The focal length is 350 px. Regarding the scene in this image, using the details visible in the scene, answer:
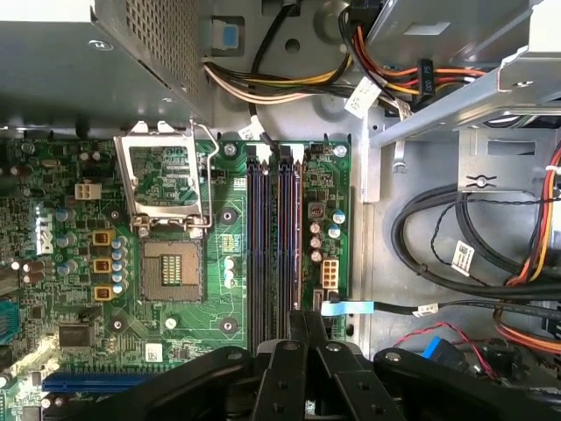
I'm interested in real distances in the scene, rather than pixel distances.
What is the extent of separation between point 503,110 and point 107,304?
25.1 cm

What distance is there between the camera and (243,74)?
215mm

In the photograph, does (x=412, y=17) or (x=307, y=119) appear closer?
(x=412, y=17)

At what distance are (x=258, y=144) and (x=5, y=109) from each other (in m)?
0.137

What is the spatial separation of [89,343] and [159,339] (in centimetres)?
4.8

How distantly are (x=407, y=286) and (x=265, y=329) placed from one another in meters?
0.106

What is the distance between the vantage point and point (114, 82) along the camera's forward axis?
131 millimetres

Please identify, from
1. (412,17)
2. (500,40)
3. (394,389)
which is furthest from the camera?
(500,40)

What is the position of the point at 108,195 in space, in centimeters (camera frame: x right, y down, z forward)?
(-11.5, -1.3, 22.8)

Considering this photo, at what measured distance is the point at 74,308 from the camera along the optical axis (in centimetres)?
23.4

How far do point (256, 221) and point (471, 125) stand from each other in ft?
0.437

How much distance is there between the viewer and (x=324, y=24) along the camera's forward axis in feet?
0.758

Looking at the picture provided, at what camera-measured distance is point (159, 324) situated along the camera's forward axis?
9.28 inches

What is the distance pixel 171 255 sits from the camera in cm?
23.1

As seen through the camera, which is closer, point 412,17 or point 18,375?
point 412,17

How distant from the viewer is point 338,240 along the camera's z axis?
232 millimetres

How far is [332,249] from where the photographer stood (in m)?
0.232

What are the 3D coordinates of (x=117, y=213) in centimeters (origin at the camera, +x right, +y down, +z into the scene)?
(-10.9, -0.1, 22.9)

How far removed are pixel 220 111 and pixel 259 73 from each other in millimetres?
37

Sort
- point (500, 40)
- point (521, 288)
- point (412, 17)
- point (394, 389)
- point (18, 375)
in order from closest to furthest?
point (394, 389), point (412, 17), point (500, 40), point (521, 288), point (18, 375)

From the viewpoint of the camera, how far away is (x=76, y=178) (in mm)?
227

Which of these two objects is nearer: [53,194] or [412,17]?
[412,17]

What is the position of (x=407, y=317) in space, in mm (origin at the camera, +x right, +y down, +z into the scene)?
(91, 74, 249)
